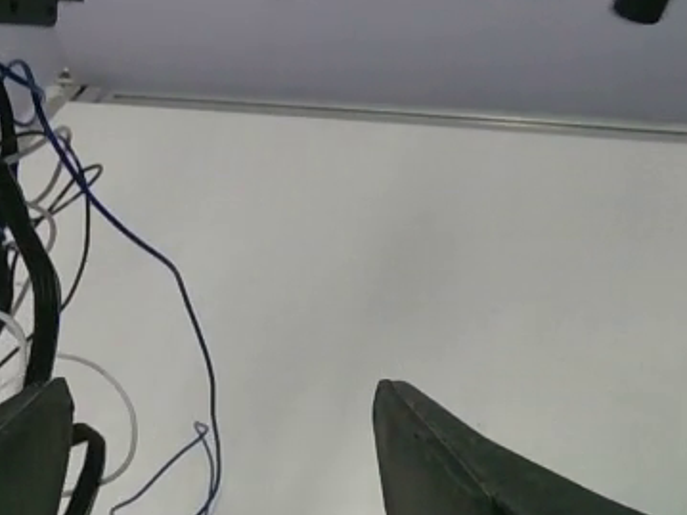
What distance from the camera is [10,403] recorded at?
0.393 feet

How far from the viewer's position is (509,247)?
55.4cm

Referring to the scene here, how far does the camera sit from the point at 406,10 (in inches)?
26.61

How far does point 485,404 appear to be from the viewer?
1.506 ft

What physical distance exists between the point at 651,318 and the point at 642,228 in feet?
0.281

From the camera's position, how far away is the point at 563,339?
49.2 centimetres

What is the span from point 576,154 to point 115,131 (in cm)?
41.2

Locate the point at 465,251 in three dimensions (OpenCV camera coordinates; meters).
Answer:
(0.086, -0.003, 0.555)

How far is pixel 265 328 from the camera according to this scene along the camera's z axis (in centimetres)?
51.6

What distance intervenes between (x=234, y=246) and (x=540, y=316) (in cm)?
23.0

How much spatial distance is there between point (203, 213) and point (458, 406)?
268 millimetres

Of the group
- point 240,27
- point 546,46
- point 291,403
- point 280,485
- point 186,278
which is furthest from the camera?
point 240,27

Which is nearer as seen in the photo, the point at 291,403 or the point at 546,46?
the point at 291,403

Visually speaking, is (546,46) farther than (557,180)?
Yes

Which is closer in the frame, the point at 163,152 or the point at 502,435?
the point at 502,435

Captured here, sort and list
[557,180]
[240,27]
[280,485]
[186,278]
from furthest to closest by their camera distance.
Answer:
[240,27] > [557,180] > [186,278] > [280,485]

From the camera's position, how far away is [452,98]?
723 mm

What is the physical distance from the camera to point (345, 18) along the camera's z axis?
696 millimetres

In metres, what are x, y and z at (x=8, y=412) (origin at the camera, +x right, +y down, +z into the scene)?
(-0.054, 0.025, 0.114)

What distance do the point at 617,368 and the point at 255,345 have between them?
8.95 inches

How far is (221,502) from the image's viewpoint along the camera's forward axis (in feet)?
1.384

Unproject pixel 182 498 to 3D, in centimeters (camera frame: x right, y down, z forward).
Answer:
(-9.4, 14.2, 42.4)

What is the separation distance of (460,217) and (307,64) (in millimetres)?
252
